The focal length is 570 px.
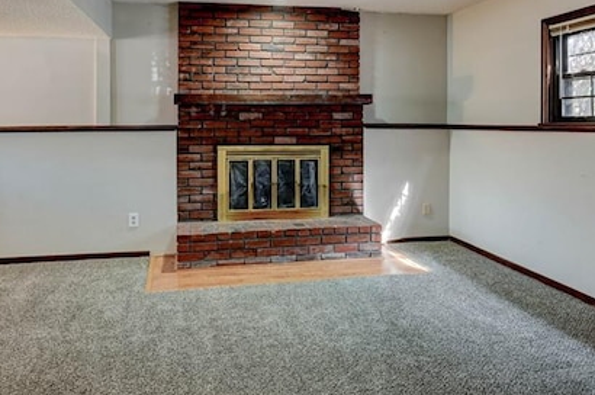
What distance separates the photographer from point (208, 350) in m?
2.86

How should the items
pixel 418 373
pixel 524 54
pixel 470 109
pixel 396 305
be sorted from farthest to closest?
pixel 470 109 → pixel 524 54 → pixel 396 305 → pixel 418 373

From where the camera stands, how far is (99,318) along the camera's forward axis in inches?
133

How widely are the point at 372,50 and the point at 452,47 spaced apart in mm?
775

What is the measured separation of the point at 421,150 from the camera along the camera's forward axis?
5.38 meters

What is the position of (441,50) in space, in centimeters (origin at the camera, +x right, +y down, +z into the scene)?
(140, -143, 538)

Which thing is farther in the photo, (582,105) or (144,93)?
(144,93)

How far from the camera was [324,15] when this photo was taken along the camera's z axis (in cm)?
513

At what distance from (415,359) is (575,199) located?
1753 mm

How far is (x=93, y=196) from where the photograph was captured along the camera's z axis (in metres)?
4.82

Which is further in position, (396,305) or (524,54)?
(524,54)

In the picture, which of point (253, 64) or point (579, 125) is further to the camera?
point (253, 64)

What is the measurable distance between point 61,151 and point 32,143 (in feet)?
0.75

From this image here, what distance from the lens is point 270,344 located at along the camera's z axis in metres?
2.92

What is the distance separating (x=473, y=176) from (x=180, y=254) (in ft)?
8.59

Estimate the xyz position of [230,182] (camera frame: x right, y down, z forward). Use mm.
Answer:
(-590, -139, 5038)

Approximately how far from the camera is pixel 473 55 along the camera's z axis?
4.95 metres

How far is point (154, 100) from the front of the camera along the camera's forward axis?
496 cm

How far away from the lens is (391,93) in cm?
535

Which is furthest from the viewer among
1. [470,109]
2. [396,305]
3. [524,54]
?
[470,109]

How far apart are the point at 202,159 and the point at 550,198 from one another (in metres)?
2.85

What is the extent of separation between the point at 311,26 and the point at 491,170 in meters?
2.05

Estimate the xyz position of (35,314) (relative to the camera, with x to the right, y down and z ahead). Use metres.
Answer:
(-1.54, 0.69, 3.46)
